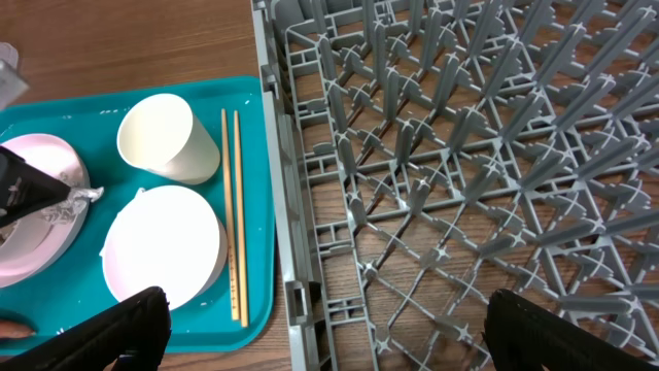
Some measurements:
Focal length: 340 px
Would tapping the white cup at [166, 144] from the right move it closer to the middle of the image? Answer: no
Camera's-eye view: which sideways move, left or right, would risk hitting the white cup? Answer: left
